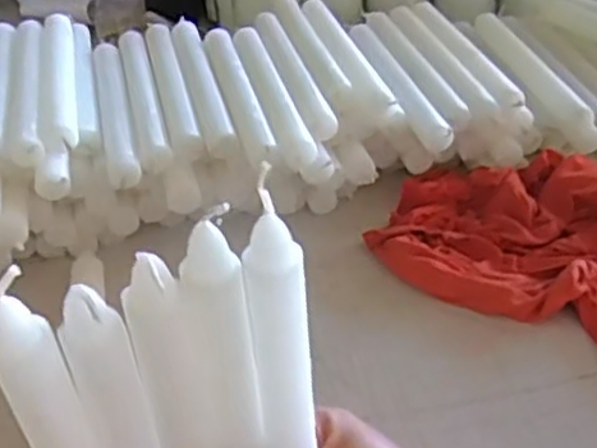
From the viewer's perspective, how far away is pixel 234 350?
0.308 meters

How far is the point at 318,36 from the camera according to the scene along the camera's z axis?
668 mm

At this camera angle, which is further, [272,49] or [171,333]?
[272,49]

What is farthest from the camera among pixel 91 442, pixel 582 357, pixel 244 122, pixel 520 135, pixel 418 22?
pixel 418 22

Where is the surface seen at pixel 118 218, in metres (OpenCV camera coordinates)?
(-0.132, -0.004, 0.593)

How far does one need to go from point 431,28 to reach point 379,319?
29.6 centimetres

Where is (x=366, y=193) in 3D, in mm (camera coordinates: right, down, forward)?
(53, -23, 630)

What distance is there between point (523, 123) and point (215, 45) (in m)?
0.258

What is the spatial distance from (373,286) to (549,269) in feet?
0.392

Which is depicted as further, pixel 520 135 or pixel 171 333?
pixel 520 135

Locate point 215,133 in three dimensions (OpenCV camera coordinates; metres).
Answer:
(-0.057, -0.062, 0.556)

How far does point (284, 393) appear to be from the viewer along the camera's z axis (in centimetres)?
32.7

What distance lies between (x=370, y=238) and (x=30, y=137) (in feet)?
0.800

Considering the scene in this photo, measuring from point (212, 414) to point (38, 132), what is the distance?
29.3 centimetres

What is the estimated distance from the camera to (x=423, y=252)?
21.76 inches

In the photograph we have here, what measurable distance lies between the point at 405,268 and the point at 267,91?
16.4cm

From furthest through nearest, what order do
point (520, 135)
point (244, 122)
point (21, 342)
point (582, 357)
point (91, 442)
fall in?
point (520, 135), point (244, 122), point (582, 357), point (91, 442), point (21, 342)

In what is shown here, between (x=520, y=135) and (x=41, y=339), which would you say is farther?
(x=520, y=135)

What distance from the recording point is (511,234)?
1.871 ft

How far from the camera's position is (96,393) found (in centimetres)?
29.0

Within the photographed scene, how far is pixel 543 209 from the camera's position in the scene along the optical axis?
22.84 inches

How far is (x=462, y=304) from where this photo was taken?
1.758ft

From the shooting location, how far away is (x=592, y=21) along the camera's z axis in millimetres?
776
